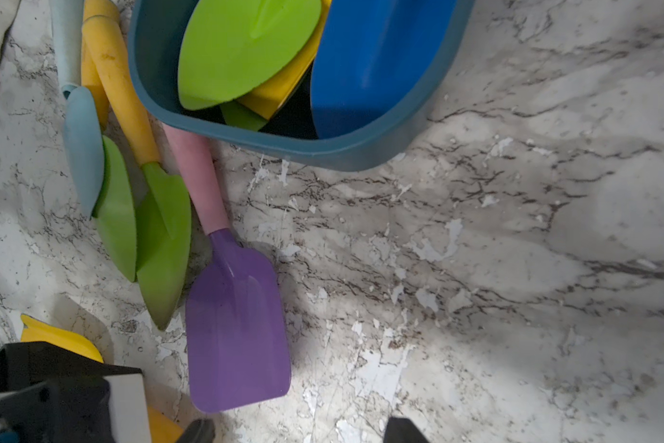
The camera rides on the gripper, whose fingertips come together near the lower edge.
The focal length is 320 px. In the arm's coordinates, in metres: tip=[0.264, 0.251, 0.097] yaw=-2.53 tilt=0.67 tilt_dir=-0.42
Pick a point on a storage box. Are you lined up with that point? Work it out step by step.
Storage box: at (325, 150)
Where the gripper would land, going straight down: (355, 372)
Error right in the image ≈ 0.004 m
Error up in the image ≈ 0.091 m
Image right, in the arm's axes = (cos(yaw), sin(yaw)) = (cos(-2.53), sin(-2.53)) = (-0.819, -0.574)
Image up, in the arm's axes = (-sin(yaw), cos(yaw)) = (0.574, -0.819)
Move = error right × image right + error up × image up = 0.004 × (-0.819, -0.574) + 0.091 × (0.574, -0.819) = (0.049, -0.077) m
New position = tip + move = (0.264, 0.251) + (0.049, -0.077) = (0.313, 0.174) m
Distance to move = √(0.049² + (-0.077)²) = 0.091 m
Lined up (within 0.02 m)? 0.091 ≥ 0.02, so no
